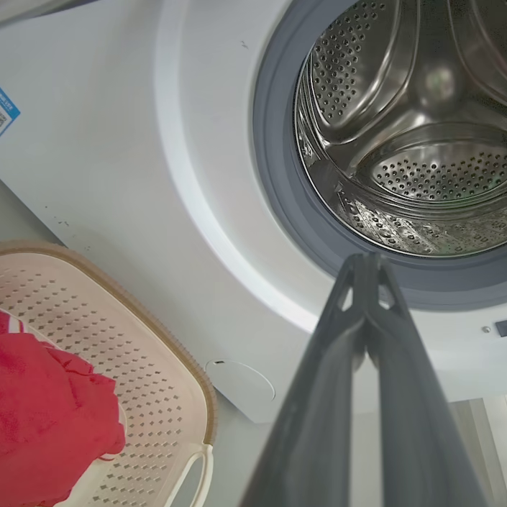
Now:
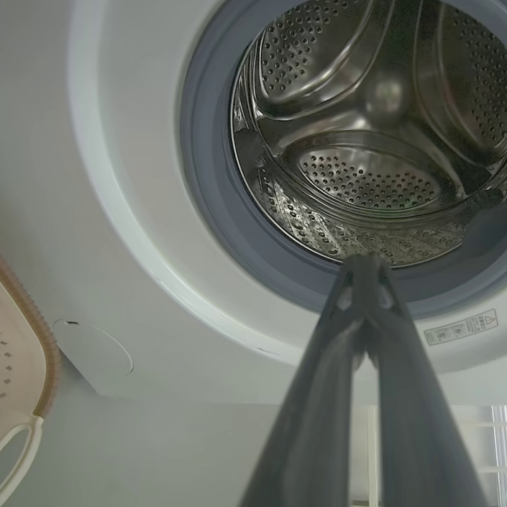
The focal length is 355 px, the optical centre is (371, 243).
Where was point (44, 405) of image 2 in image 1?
[211, 435]
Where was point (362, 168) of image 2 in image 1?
[435, 162]
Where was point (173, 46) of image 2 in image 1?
[235, 104]
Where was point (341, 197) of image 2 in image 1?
[421, 197]
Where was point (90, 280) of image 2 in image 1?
[225, 322]
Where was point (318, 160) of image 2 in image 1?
[389, 168]
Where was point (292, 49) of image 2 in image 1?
[339, 75]
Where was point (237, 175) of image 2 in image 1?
[319, 202]
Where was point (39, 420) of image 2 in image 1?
[209, 447]
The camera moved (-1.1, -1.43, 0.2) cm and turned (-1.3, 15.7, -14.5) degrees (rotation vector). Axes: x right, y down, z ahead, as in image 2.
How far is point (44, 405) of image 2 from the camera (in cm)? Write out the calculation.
Same point in image 1: (211, 435)
Lens distortion: too large to triangulate
Estimated depth ≈ 33.2 cm
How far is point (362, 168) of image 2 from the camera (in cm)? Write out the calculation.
Same point in image 1: (435, 162)
Lens distortion: small
Corrected for the turn = (435, 162) rotated by (1.3, -15.7, 14.5) degrees = (357, 161)
Disparity in y = 161 − 168 = -7 px, too small to triangulate
Estimated depth ≈ 72.4 cm
